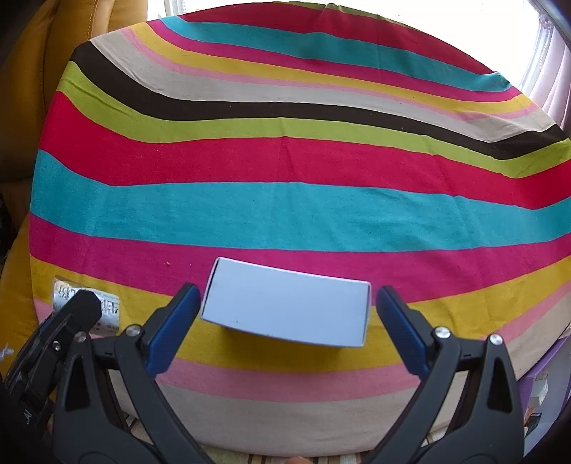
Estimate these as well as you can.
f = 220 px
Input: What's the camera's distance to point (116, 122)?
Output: Close to 7.6 inches.
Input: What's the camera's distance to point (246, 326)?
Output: Close to 3.7 inches.
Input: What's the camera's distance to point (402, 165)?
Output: Close to 8.4 inches.
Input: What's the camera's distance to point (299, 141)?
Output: Close to 8.8 inches.
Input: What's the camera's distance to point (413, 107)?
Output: Close to 11.8 inches.
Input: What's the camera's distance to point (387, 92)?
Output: Close to 12.6 inches.
